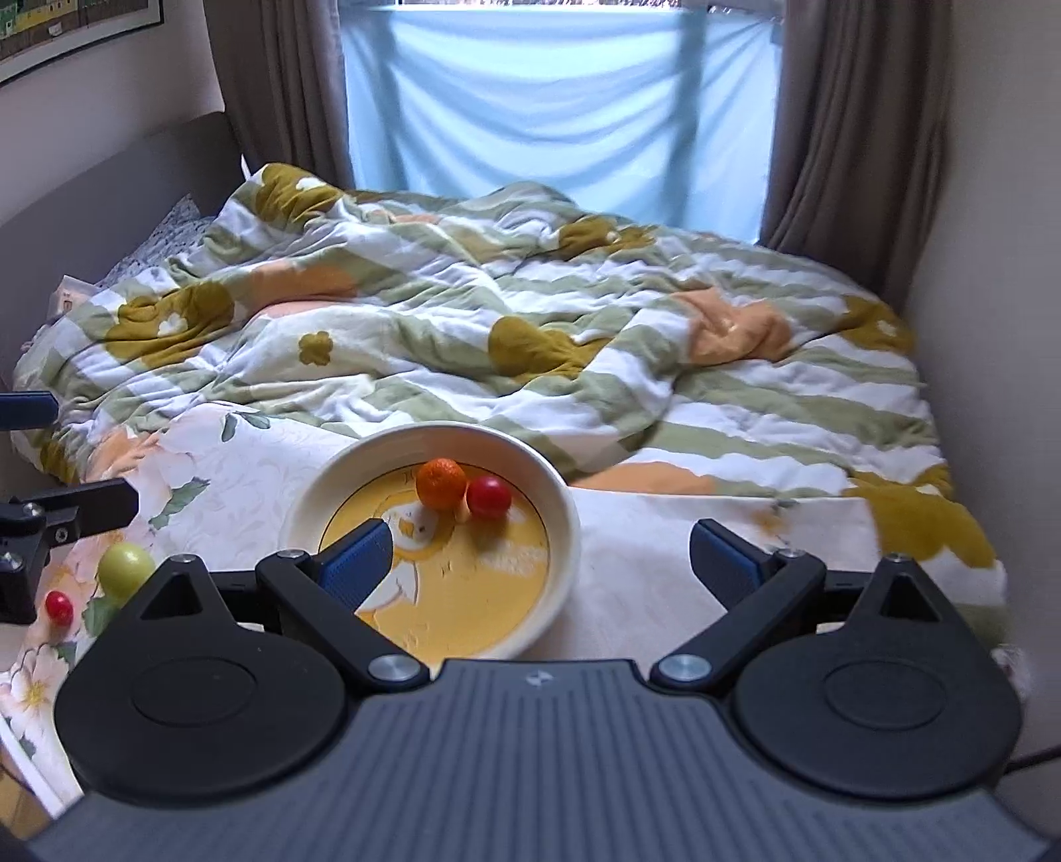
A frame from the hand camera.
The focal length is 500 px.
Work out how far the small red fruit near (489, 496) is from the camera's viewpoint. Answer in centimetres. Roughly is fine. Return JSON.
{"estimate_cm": 32}
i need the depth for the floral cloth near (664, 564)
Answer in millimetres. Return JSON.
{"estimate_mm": 314}
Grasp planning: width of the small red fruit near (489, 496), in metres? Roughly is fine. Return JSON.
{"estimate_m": 0.03}
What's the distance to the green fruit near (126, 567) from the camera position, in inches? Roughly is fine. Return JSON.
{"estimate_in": 10}
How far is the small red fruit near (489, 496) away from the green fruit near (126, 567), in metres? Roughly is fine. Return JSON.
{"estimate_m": 0.28}
